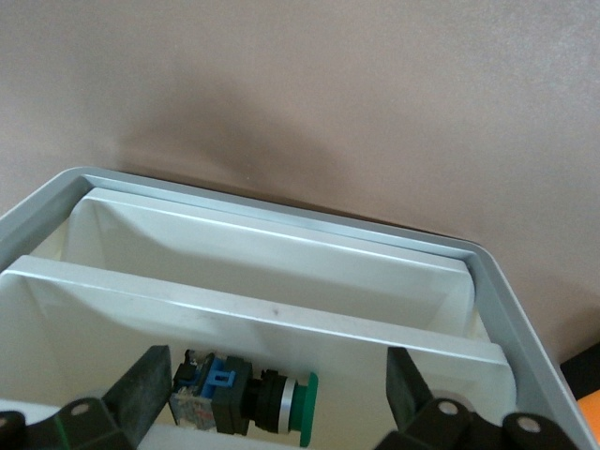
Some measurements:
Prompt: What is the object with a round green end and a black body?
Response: It looks like an industrial push button switch.

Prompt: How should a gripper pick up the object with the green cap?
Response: Grip it gently around its black body and avoid pressing on the green cap.

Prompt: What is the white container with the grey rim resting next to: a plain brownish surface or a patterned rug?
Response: A plain brownish surface

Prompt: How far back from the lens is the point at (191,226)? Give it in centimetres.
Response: Around 24 centimeters.

